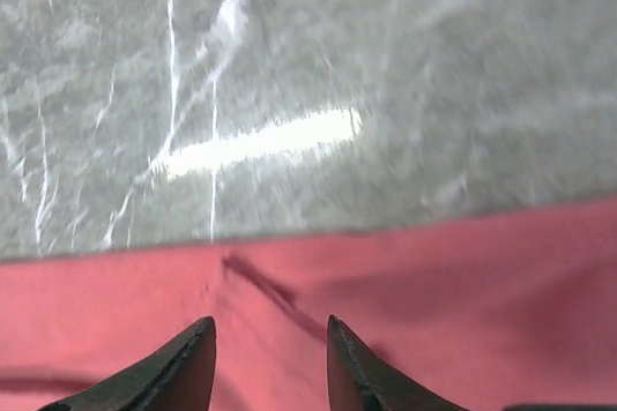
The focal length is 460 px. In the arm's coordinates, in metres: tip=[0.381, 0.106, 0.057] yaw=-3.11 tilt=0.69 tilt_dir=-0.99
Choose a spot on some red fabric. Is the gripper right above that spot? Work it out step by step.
Red fabric: at (503, 311)
Where the gripper would land: (315, 288)
Gap right in the picture ≈ 0.071 m
Gap up in the picture ≈ 0.001 m
Picture right, in the arm's axes = (cos(yaw), sin(yaw)) = (cos(-3.11), sin(-3.11)) = (-1.000, -0.032)
Picture up, in the arm's axes = (-sin(yaw), cos(yaw)) = (0.032, -1.000)
Move = gap right × picture right + gap up × picture up = 0.071 × (-1.000, -0.032) + 0.001 × (0.032, -1.000) = (-0.071, -0.003) m
Target = tip + move = (0.381, 0.106) + (-0.071, -0.003) = (0.310, 0.103) m
Distance to move = √((-0.071)² + (-0.003)²) = 0.071 m
Lined up (within 0.02 m)? 0.071 ≥ 0.02, so no
